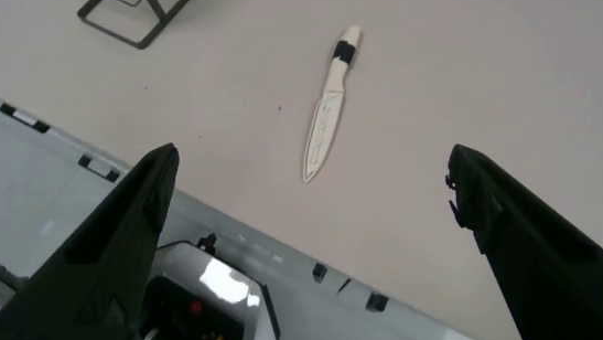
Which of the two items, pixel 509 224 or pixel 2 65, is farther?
pixel 2 65

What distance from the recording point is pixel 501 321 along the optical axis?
0.30m

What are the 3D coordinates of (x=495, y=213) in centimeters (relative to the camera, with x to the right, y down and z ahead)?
(5.0, 1.1, 9.4)

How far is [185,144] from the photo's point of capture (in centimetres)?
37.2

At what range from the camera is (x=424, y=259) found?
12.65 inches

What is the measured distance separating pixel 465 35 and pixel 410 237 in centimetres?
23.0

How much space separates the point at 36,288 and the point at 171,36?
0.41 m

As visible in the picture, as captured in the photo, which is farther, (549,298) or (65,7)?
(65,7)

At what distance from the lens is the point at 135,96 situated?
1.296 ft

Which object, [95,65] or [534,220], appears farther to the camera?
[95,65]

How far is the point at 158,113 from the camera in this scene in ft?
1.27

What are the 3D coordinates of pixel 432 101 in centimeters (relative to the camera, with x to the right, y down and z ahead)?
(13.3, -7.0, 36.8)

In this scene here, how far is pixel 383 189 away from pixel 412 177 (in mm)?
31

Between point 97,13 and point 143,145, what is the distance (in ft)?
0.66

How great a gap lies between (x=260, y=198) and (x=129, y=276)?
0.26 metres

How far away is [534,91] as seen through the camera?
0.36 m

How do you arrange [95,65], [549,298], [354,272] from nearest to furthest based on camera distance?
[549,298] → [354,272] → [95,65]

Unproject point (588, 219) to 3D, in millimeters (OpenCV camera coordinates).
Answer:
(253, 43, 323)

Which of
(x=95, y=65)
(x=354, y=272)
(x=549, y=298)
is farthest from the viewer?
(x=95, y=65)

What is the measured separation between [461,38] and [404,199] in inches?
7.61

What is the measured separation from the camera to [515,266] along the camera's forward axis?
0.09 metres

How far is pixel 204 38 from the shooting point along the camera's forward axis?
41.4 centimetres

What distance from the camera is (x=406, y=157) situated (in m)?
0.35
